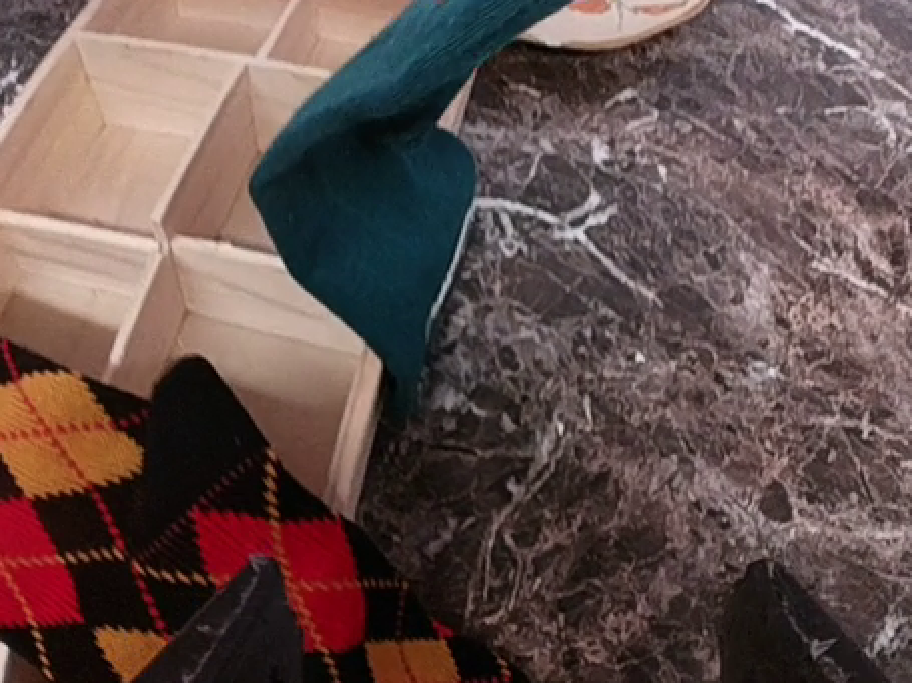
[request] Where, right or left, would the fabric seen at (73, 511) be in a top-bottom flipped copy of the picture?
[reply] left
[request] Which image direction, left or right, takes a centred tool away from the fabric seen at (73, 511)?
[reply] right
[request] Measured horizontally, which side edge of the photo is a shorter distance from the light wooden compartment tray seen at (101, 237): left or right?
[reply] left
